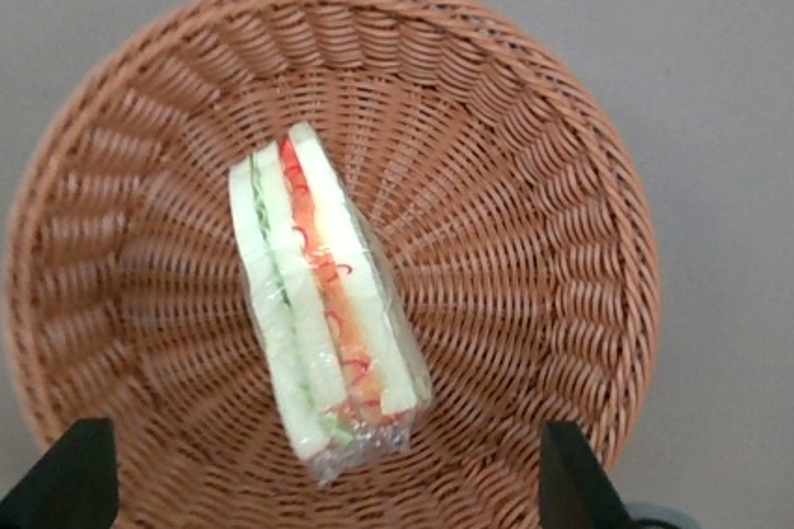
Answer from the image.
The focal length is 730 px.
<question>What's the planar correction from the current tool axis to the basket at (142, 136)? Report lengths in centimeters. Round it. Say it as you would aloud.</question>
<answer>left ten centimetres; up five centimetres</answer>
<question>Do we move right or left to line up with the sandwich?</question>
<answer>left</answer>
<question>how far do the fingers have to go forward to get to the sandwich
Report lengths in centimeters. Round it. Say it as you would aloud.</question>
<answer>eleven centimetres</answer>
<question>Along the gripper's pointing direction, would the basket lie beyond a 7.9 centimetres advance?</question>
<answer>yep</answer>
